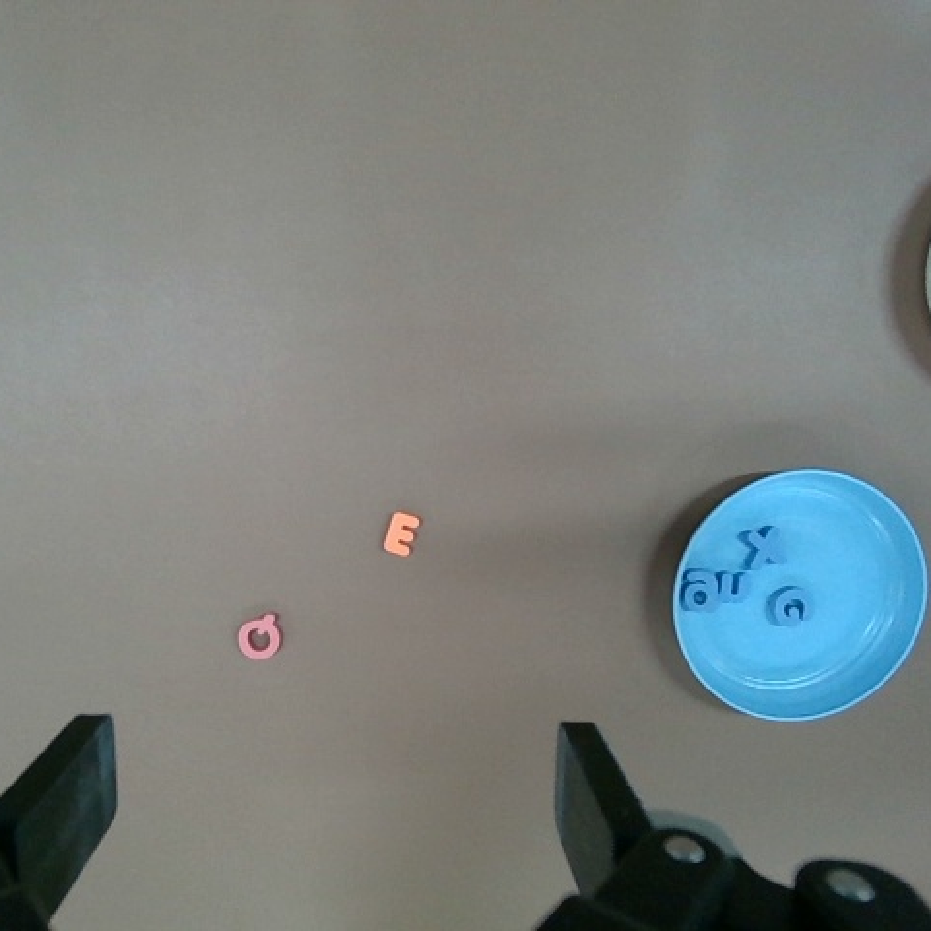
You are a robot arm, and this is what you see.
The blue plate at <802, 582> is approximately 19.9 cm in width.
